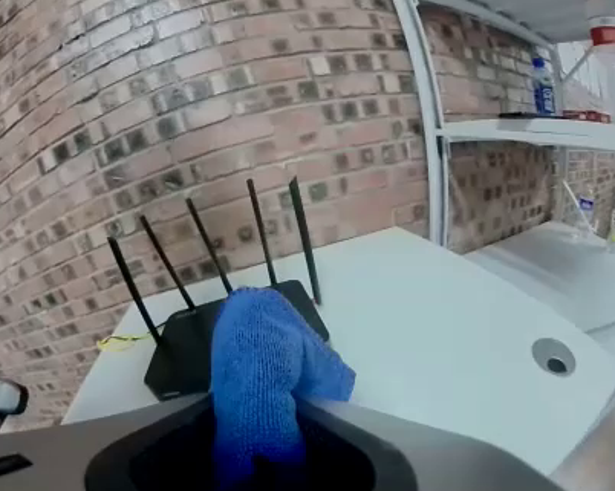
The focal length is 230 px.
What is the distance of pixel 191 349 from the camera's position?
0.895 feet

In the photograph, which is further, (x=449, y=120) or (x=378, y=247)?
(x=449, y=120)

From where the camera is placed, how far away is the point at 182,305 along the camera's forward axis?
48.3 cm

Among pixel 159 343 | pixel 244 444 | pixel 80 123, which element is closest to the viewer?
pixel 244 444

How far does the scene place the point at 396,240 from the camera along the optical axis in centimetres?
62.0

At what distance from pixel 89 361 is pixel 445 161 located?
134.8cm

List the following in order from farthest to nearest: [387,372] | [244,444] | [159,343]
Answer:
1. [159,343]
2. [387,372]
3. [244,444]

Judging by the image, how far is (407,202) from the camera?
70.2 cm

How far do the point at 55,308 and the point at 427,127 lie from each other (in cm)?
125.5

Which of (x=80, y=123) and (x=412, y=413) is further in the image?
(x=80, y=123)

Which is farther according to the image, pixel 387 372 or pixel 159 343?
pixel 159 343

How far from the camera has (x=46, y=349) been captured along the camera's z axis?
464 millimetres

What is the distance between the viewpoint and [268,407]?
0.070m

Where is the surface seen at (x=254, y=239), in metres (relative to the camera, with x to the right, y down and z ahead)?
(-0.138, -0.018, 0.599)

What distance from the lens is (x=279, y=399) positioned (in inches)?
2.90

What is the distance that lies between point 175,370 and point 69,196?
572mm

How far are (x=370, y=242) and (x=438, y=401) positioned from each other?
459mm

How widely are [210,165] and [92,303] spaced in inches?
21.97

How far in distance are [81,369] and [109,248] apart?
0.566 metres

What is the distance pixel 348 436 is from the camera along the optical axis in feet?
0.190

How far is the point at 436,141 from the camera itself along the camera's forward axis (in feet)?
1.984

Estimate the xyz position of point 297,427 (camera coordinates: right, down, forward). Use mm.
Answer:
(-1, 68, 71)

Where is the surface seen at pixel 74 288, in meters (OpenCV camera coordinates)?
(-0.696, 0.110, 0.467)
